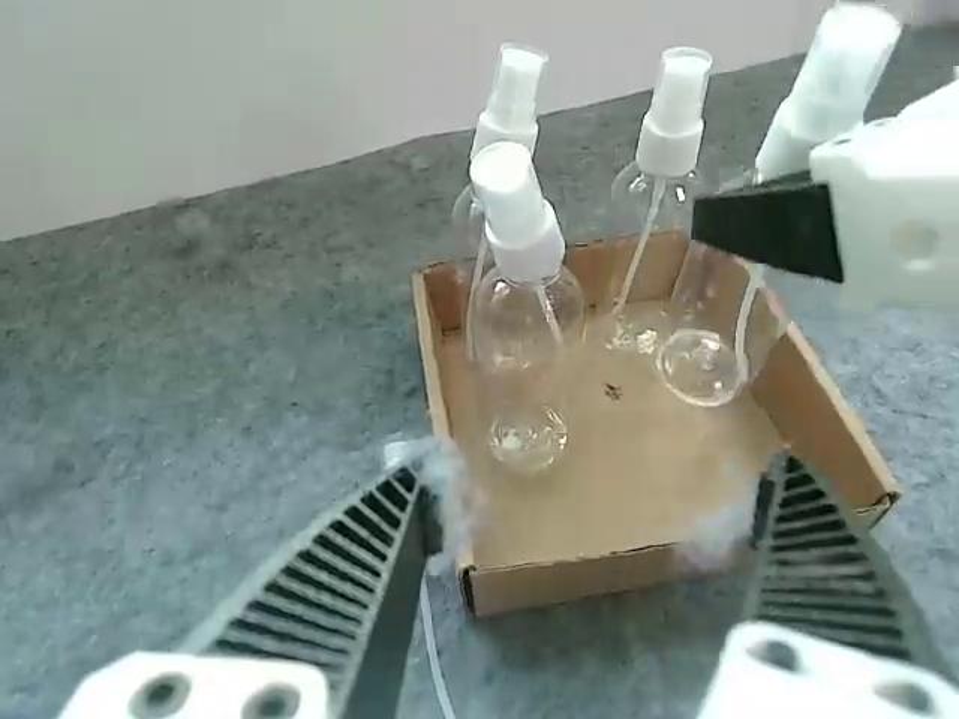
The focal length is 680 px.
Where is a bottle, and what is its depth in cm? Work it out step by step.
Position in the image: (528, 318)
Endpoints: (472, 308), (583, 308)
Span in pixels = 583 - 472 = 111 px
Actual span ≈ 4.0 cm
Depth = focal length × actual span / span in pixels = 680 × 4.0 / 111 = 24.5 cm
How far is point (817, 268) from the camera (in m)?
0.16
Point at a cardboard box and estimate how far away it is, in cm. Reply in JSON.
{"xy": [654, 465], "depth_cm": 28.6}
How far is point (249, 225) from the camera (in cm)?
41.6
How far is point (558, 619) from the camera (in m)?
0.25
